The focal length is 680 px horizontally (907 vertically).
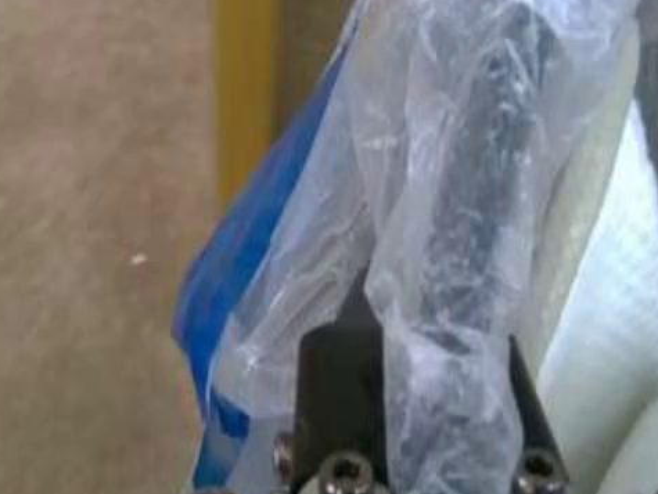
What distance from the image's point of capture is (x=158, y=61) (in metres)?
0.67

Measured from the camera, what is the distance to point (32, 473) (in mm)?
497

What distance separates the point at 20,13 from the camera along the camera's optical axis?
756 mm

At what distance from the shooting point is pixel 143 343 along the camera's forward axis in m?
0.54

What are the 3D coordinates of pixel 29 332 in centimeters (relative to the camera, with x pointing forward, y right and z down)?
(57.2, -25.5, 5.5)

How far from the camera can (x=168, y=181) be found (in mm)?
671

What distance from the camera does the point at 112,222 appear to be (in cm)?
63.9

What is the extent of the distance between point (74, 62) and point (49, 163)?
105 millimetres

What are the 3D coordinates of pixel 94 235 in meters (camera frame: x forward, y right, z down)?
(0.628, -0.217, -0.007)

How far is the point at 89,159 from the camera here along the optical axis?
2.225 ft

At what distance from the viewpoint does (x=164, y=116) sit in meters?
0.67

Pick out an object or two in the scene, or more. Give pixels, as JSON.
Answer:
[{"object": "crinkly bag liner", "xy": [489, 67]}]
